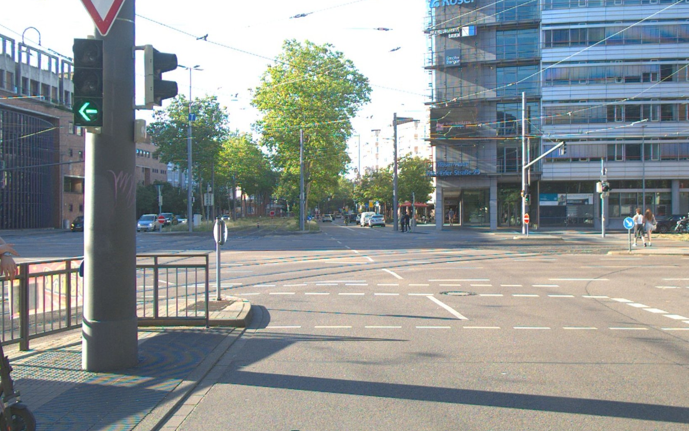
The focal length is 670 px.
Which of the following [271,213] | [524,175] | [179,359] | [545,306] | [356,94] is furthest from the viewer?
[271,213]

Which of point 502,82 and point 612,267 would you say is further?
point 502,82

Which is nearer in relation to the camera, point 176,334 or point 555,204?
point 176,334

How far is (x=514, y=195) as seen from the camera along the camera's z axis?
6665cm

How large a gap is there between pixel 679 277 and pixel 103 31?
594 inches

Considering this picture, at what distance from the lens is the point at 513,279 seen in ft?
53.2

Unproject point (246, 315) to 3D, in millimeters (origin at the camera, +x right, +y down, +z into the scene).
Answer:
(-1420, 1376, 9830)

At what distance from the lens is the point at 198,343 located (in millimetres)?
8273

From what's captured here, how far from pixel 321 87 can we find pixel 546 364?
205 feet

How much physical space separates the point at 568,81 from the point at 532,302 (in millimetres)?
51171

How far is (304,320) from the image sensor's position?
10.0 m

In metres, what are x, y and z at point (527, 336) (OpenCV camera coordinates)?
(2.40, 1.50, 8.75)

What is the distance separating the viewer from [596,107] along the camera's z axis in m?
58.4

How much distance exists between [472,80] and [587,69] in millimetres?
10316

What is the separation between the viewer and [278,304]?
38.9 ft

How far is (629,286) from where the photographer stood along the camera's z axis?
49.0ft

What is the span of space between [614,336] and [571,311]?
2.28 metres

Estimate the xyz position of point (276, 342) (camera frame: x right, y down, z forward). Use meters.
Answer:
(-0.84, 1.49, 8.34)

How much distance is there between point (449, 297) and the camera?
1283cm

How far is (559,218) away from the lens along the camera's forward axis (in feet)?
201

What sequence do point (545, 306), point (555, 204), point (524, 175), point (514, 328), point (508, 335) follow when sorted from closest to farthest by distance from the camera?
point (508, 335) → point (514, 328) → point (545, 306) → point (524, 175) → point (555, 204)

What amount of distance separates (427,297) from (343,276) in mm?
4816

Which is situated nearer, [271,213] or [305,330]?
[305,330]
